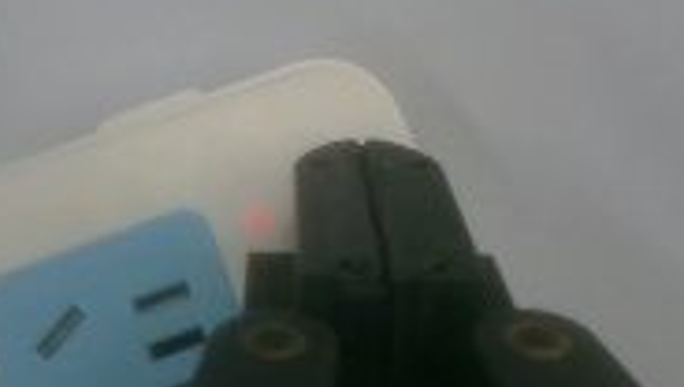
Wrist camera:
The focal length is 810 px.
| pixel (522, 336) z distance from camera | 0.075 m. |
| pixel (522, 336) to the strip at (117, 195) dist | 0.063 m. |
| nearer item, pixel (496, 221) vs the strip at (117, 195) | The strip at (117, 195). |
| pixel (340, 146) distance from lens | 0.111 m. |
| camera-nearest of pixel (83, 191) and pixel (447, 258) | Pixel (447, 258). |
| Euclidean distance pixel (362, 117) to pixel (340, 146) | 0.007 m. |
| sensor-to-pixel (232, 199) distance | 0.115 m. |
